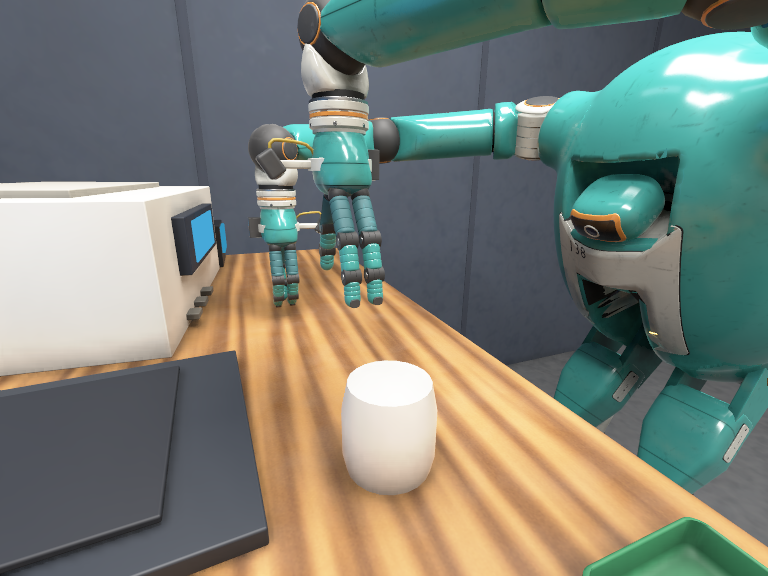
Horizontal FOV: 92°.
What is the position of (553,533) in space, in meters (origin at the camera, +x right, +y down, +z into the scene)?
(0.113, 0.163, 0.247)

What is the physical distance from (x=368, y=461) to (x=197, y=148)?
1.274m

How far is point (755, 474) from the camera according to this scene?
51.81 inches

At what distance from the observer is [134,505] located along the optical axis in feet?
0.783

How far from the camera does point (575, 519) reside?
0.257 m

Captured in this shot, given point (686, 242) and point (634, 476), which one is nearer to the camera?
point (634, 476)

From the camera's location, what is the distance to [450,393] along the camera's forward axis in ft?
1.323

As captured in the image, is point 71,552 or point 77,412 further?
point 77,412

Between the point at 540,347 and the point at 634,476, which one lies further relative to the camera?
the point at 540,347

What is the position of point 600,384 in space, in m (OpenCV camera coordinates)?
(0.438, 0.195, 0.750)

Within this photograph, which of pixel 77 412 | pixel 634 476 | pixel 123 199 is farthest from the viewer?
pixel 123 199

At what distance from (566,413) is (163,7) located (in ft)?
4.802

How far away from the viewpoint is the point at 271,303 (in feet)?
2.217

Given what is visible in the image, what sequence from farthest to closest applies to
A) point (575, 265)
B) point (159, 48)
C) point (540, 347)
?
point (540, 347) → point (159, 48) → point (575, 265)

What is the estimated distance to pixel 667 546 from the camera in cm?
22.7

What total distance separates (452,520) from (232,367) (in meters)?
0.285

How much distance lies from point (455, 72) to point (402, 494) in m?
1.603

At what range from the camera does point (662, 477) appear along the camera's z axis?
11.55 inches

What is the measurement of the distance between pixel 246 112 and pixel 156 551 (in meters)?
1.318

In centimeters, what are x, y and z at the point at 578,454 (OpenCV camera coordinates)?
(16.6, 14.2, 31.7)

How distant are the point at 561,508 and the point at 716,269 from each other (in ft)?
1.319

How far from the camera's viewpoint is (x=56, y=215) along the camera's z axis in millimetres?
398

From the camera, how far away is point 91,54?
42.00 inches
